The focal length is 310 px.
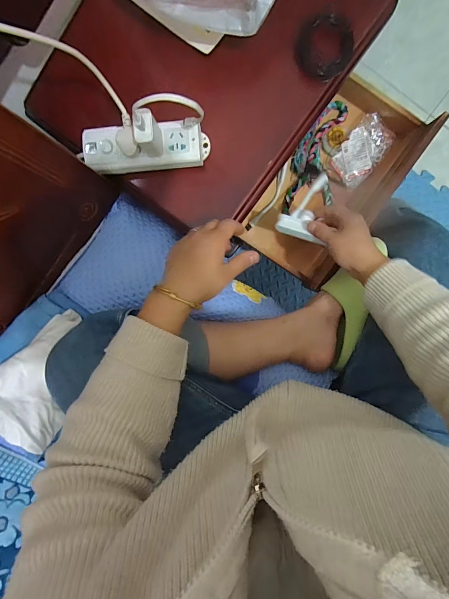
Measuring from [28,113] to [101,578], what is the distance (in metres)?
0.602

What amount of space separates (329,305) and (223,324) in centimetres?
17.6

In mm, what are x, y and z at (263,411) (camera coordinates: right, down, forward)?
(46, 134, 366)

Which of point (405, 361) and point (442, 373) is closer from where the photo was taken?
point (442, 373)

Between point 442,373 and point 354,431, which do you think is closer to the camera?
point 354,431

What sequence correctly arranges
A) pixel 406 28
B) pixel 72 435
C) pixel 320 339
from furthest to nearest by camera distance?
1. pixel 406 28
2. pixel 320 339
3. pixel 72 435

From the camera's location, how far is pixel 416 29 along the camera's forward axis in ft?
2.739

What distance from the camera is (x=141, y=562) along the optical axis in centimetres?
20.9

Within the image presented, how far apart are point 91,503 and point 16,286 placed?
388 millimetres

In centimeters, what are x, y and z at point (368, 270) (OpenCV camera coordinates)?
(19.0, -3.9, 40.6)

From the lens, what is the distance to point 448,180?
875mm

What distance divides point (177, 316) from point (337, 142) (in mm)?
511

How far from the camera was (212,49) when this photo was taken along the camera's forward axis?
444 millimetres

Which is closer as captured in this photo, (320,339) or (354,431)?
(354,431)

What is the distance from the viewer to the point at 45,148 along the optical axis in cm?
35.1

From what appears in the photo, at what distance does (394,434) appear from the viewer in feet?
0.749

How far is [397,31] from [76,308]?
3.528 feet

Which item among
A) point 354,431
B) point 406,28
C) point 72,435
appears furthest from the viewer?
point 406,28

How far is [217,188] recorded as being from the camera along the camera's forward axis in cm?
50.9

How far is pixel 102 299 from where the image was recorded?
0.474 metres

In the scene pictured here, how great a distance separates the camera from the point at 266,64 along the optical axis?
1.490 feet

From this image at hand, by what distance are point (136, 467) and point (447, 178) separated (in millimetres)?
1051

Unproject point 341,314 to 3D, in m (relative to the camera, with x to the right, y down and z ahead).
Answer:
(0.193, 0.025, 0.506)
